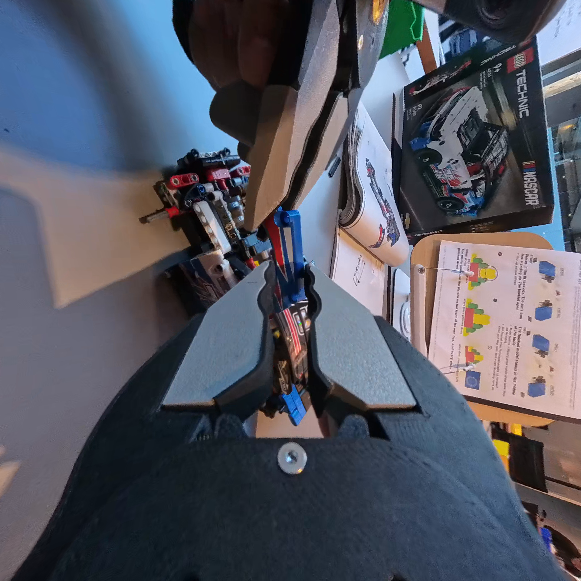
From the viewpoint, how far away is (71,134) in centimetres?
15.3

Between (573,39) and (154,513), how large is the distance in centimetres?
404.4

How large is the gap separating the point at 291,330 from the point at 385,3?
8.35 inches

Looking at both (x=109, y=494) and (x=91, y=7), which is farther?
(x=91, y=7)

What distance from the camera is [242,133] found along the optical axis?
0.125m

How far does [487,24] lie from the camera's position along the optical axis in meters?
0.122

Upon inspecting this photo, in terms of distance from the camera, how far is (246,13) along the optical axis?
11.0 cm

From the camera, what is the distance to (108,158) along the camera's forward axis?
0.548 ft

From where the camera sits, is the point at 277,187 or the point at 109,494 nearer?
the point at 109,494

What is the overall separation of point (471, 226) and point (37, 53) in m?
0.637

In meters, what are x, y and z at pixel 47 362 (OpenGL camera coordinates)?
(-0.140, -0.041, -0.141)

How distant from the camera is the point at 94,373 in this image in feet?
0.513

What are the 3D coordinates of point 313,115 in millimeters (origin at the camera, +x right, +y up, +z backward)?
(11, 87, -121)

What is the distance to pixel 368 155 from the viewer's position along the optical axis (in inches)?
18.24

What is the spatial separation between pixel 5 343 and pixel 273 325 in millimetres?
151

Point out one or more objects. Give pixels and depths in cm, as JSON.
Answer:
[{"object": "printed sheet", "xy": [509, 330], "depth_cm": 43.6}, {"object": "manual", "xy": [374, 195], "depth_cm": 40.3}]

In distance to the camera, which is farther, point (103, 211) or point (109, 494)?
point (103, 211)

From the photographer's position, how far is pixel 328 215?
37.0cm
